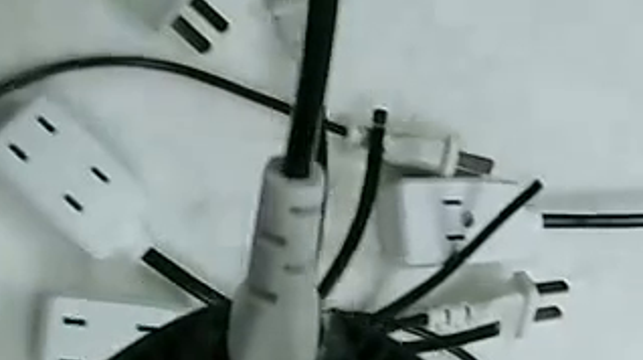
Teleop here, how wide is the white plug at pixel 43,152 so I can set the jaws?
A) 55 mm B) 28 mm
B) 28 mm
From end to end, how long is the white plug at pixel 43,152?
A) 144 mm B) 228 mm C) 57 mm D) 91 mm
C) 57 mm
